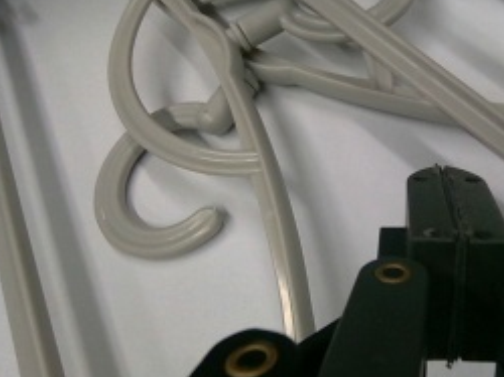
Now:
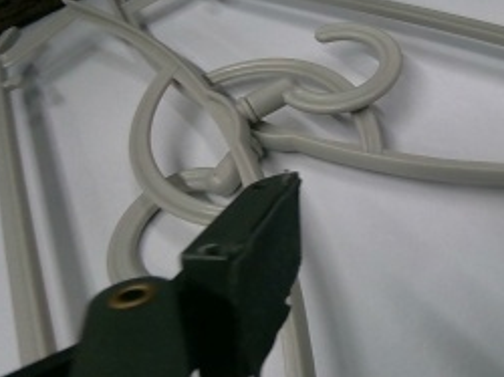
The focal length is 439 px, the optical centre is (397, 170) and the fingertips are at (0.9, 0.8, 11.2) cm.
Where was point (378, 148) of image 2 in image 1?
[388, 84]
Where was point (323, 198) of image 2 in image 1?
[327, 140]
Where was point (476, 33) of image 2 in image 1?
out of view
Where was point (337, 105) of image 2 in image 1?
[343, 33]
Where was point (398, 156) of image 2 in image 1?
[411, 95]
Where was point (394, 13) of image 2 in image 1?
out of view
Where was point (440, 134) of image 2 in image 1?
[460, 68]
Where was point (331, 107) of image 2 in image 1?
[336, 35]
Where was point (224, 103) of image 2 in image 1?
[213, 28]
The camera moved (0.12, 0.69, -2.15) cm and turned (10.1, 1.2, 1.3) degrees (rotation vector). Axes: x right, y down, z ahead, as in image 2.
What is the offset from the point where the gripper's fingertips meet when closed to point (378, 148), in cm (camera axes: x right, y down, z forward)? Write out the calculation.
Same point in image 1: (388, 84)
Lens distortion: small
With the camera's turn undone = (388, 84) rotated by (-10.1, -1.2, -1.3) degrees = (378, 163)
Shift in y = 163 - 148 = 15 px
Pixels from centre = 163 - 170 = -7 px
Depth = (focal length × move down - pixels from centre × move ahead) / shift = (439 × 0.69 - (-7) × (-2.15)) / 15 = (302.91 - 15.05) / 15 = 287.86 / 15 = 19.2 cm
Right of the camera = (x - centre x) × depth / focal length = (378 - 397) × 19.2 / 439 = -0.8 cm
Down from the camera = (y - centre y) × depth / focal length = (148 - 170) × 19.2 / 439 = -1.0 cm
Offset = (right, down, depth) - fingertips = (-0.8, -1.0, 19.2) - (0.9, 0.8, 11.2) = (-1.7, -1.8, 8.0) cm
Between the fingers? no
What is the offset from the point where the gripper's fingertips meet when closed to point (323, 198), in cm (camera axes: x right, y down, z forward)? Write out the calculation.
Same point in image 1: (327, 140)
Lens distortion: small
With the camera's turn undone = (327, 140) rotated by (-10.1, -1.2, -1.3) degrees = (317, 219)
Shift in y = 219 - 198 = 21 px
Pixels from centre = 219 - 170 = 49 px
Depth = (focal length × move down - pixels from centre × move ahead) / shift = (439 × 0.69 - 49 × (-2.15)) / 21 = (302.91 - (-105.35)) / 21 = 408.26 / 21 = 19.4 cm
Right of the camera = (x - centre x) × depth / focal length = (323 - 397) × 19.4 / 439 = -3.3 cm
Down from the camera = (y - centre y) × depth / focal length = (198 - 170) × 19.4 / 439 = 1.2 cm
Offset = (right, down, depth) - fingertips = (-3.3, 1.2, 19.4) - (0.9, 0.8, 11.2) = (-4.2, 0.4, 8.2) cm
Between the fingers? no
